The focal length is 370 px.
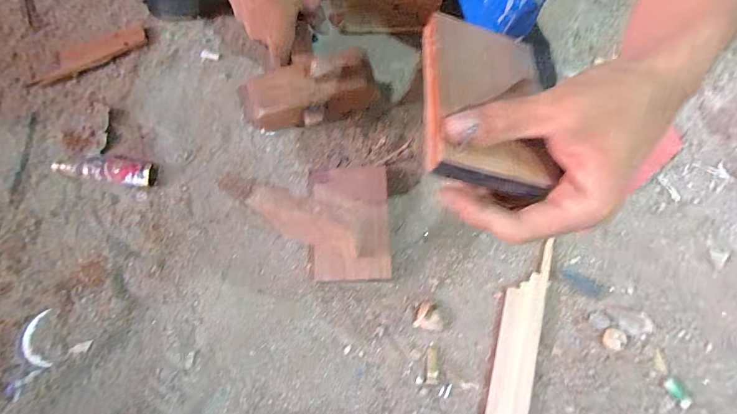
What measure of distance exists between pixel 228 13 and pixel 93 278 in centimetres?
35.9

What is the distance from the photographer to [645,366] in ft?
1.154

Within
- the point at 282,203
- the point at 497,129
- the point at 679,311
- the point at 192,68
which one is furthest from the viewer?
the point at 192,68

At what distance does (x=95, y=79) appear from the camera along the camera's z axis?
18.24 inches

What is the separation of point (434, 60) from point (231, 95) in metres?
0.298

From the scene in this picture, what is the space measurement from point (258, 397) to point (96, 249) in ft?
0.782

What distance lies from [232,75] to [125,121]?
136 mm

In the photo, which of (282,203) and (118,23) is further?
(118,23)

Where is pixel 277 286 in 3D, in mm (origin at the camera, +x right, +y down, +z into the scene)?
(-95, 83, 384)

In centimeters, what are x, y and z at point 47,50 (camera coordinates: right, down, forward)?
(-42.0, -20.5, 48.2)

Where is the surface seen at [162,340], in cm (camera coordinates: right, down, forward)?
(-21.2, 13.8, 38.0)

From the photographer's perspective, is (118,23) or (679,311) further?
(118,23)

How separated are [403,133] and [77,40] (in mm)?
449

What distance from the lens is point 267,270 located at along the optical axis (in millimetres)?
389

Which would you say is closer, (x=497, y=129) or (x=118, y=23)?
(x=497, y=129)

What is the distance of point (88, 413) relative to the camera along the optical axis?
0.361 metres

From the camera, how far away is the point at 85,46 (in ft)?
1.576

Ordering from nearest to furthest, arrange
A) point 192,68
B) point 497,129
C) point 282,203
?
point 497,129, point 282,203, point 192,68

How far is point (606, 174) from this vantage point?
0.191 metres

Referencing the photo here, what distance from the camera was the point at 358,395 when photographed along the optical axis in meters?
0.354

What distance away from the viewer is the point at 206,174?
1.357ft

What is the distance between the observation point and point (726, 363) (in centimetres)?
35.2

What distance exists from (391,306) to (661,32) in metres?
0.298
